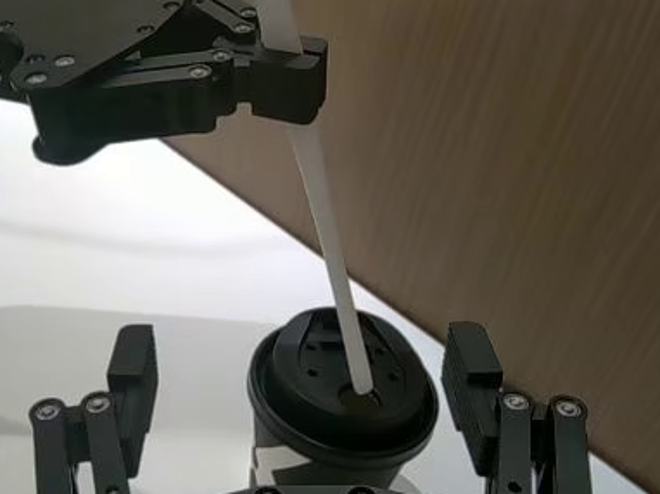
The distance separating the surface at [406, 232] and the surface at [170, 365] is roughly 20 cm.
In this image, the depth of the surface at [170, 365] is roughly 44 cm.
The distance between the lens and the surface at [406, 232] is 51 cm.
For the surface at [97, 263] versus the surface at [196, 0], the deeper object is the surface at [97, 263].
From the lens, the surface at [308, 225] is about 58 cm away.
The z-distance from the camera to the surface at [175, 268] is 52 cm.
